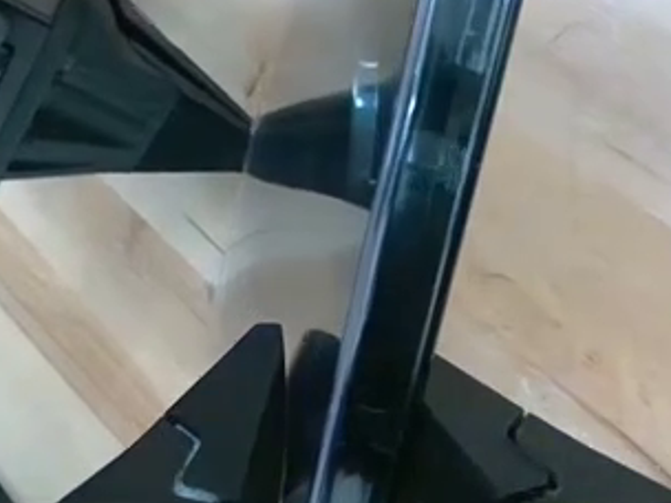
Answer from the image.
pixel 431,153 depth from viewpoint:
71 mm
more distant: pixel 49,409 or pixel 537,89:
pixel 49,409
farther target (pixel 654,257, pixel 67,323):
pixel 67,323
pixel 82,314 camera depth:
260 mm
